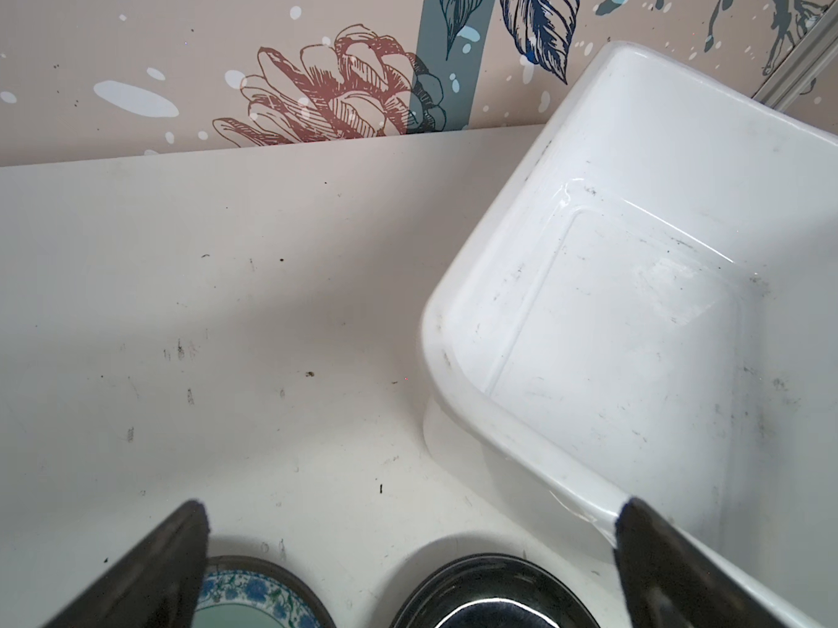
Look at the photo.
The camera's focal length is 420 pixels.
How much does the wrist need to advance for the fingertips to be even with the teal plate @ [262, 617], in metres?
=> About 0.069 m
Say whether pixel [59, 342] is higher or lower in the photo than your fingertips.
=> Higher
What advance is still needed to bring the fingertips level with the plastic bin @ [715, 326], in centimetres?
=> About 29.0 cm
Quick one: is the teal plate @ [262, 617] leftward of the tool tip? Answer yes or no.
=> Yes
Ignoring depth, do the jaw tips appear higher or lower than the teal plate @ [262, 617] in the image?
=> Higher
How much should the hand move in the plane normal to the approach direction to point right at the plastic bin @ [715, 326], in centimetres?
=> Right 31.3 cm / down 14.0 cm
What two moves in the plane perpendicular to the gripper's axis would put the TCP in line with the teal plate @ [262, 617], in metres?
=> Left 0.082 m / down 0.176 m
